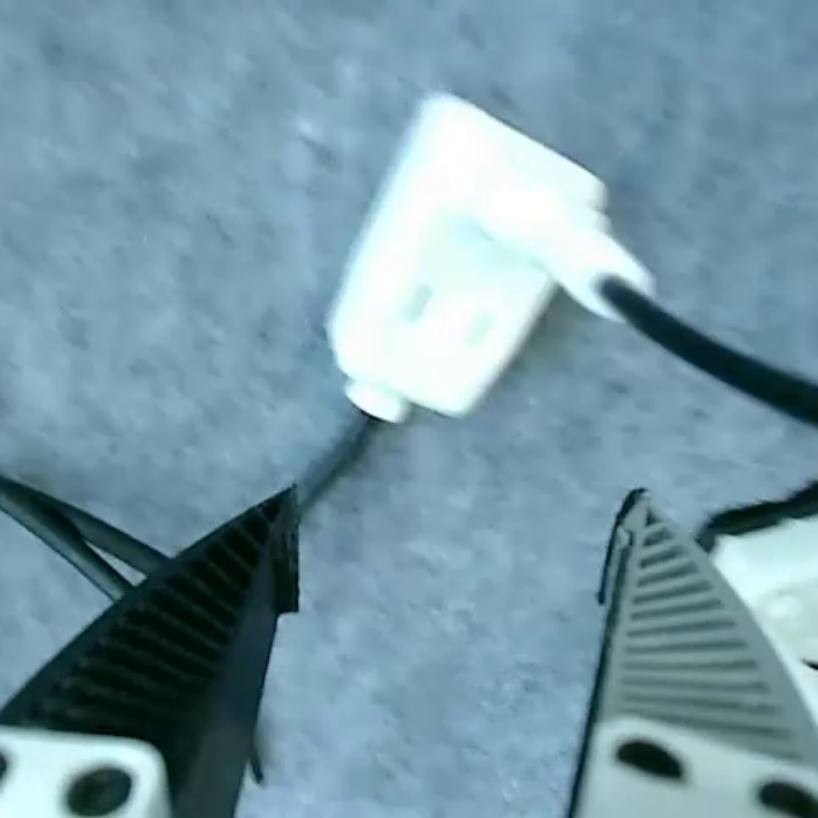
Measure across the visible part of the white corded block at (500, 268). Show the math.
Real size ≈ 4.9 cm
Edges: (431, 408), (557, 155)
Apparent size = √((557 - 431)² + (408 - 155)²) = 283 px
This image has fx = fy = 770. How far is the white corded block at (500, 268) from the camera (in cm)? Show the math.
Depth = focal length × real size / apparent size = 770 × 4.9 / 283 = 13.3 cm
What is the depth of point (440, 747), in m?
0.217
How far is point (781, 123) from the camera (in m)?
0.141
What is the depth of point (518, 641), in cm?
20.0
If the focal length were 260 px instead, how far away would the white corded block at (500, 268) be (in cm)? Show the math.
Depth = focal length × real size / apparent size = 260 × 4.9 / 283 = 4.5 cm
